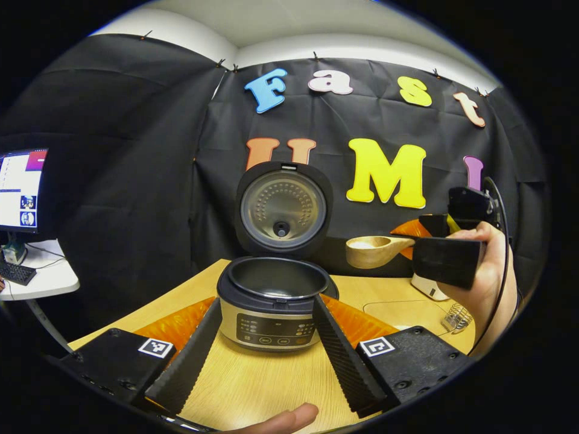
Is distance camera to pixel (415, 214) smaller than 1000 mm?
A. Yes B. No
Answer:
A
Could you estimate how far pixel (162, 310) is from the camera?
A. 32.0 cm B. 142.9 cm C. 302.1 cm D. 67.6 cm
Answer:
A
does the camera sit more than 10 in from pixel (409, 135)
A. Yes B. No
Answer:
A
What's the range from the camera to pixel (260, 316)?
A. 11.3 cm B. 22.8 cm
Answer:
B
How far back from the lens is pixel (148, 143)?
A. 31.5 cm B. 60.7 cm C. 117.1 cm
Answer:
B
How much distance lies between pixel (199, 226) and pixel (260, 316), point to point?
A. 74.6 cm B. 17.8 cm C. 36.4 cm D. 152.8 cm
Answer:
A
